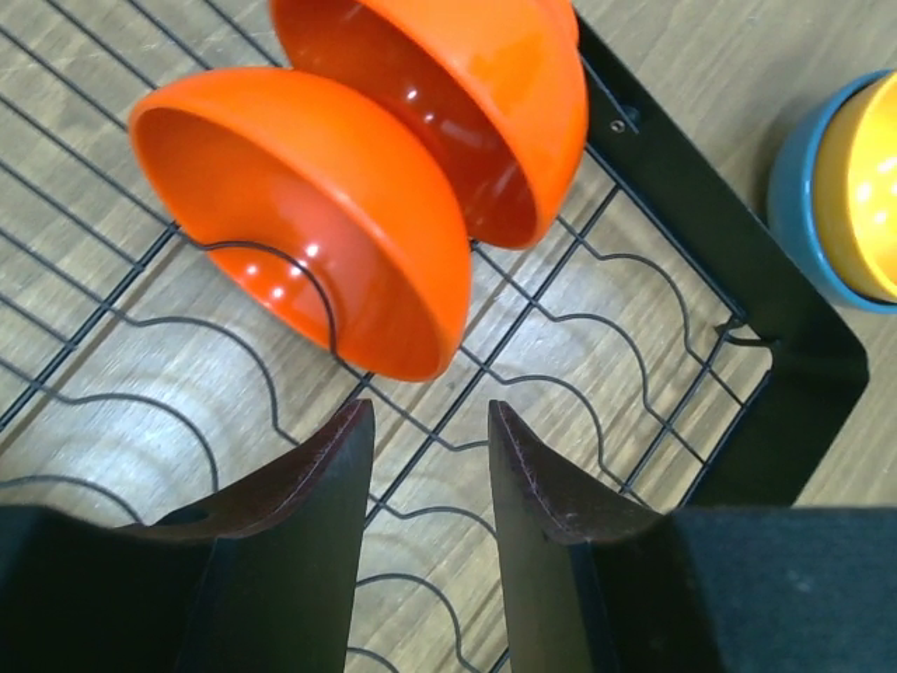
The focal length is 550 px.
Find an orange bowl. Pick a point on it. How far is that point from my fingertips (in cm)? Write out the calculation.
Where the fingertips would meet: pixel (428, 412), depth ≈ 14.9 cm
Orange bowl: pixel (334, 188), depth ≈ 12.2 cm
Ahead = object depth − fingertip depth = 12.2 − 14.9 = -2.7 cm
Right of the fingertips ≈ -2.0 cm
Down from the fingertips ≈ -5.3 cm
Distance = √(ahead² + right² + down²) = √((-2.7)² + (-2.0)² + (-5.3)²) = 6.3 cm
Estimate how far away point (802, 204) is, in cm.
25.3
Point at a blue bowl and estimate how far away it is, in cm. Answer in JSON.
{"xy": [789, 199], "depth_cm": 26.0}
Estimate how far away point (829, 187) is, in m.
0.243
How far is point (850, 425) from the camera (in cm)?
32.5
